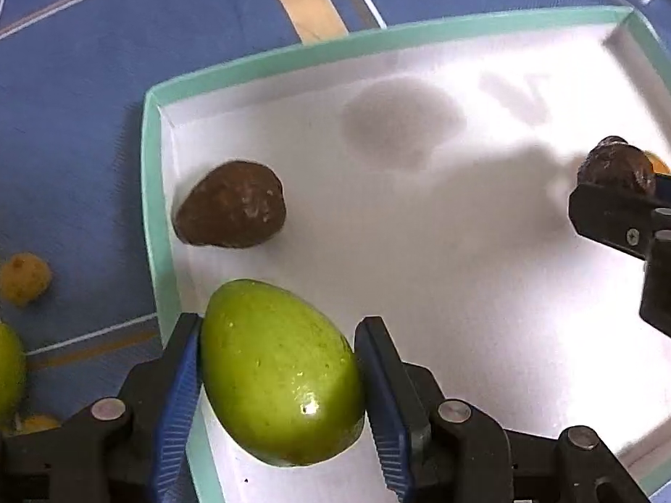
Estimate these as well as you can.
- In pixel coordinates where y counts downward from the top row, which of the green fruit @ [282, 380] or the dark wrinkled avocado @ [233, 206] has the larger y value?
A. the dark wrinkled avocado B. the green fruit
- B
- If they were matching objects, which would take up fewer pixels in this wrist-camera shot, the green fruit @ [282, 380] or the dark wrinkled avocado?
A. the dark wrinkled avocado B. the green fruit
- A
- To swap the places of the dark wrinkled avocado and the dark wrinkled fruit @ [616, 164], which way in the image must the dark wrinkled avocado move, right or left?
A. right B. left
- A
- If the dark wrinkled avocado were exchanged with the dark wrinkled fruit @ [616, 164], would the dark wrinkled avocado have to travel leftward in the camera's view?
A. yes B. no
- B
